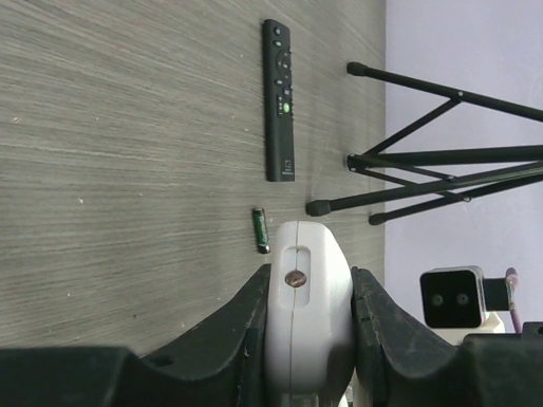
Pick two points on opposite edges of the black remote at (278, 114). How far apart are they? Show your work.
True span ≈ 14.9 cm
Endpoints: (276, 21), (280, 179)
Span in the image = sqrt((280 - 276)^2 + (179 - 21)^2) = 158 px
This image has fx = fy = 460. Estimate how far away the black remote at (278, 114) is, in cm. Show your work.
Depth = focal length * true span / span in the image = 460 * 14.9 / 158 = 43.4 cm
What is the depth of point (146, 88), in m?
0.30
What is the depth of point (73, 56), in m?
0.25
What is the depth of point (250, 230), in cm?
41.7
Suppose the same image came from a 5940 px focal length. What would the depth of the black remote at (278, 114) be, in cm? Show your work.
Depth = focal length * true span / span in the image = 5940 * 14.9 / 158 = 560.2 cm
